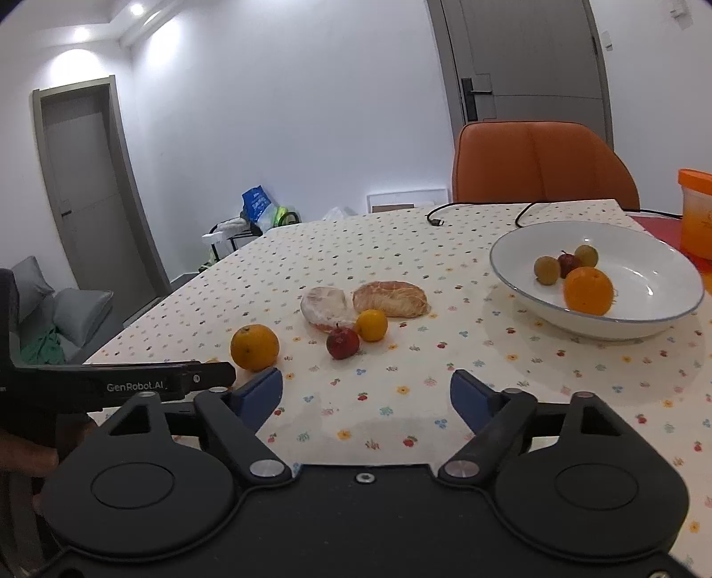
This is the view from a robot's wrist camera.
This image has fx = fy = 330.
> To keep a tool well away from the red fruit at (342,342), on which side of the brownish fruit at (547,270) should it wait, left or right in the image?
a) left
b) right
b
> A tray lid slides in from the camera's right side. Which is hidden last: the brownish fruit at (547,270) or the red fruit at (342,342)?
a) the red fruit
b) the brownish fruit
a
